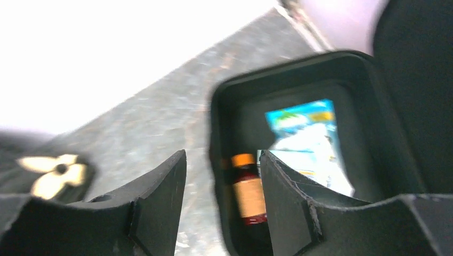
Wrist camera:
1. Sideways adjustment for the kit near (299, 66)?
105mm right
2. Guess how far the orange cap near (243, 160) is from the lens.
Around 345mm
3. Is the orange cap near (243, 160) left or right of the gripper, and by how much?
29mm right
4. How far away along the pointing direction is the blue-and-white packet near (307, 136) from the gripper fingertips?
Around 117mm
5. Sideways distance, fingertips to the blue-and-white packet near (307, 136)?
118mm right
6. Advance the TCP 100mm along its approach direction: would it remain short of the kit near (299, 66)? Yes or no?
Yes
